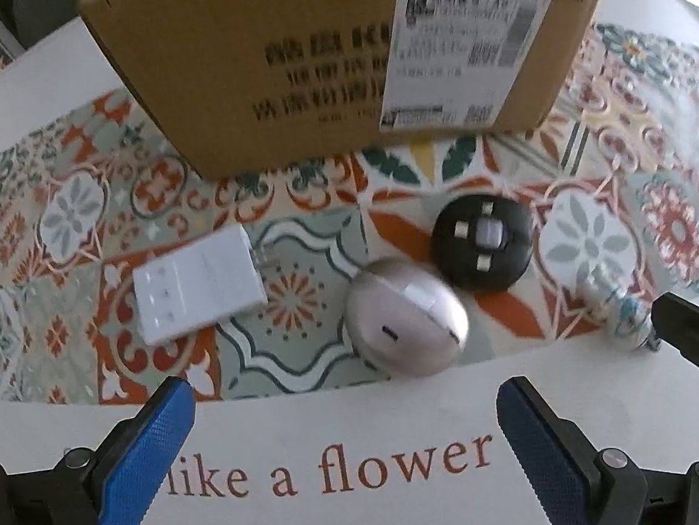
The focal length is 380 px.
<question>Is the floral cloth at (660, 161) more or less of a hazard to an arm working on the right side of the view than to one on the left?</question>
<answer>more</answer>
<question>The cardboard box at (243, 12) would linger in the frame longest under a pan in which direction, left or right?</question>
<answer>left</answer>
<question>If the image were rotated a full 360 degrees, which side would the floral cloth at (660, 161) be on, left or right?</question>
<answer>right</answer>
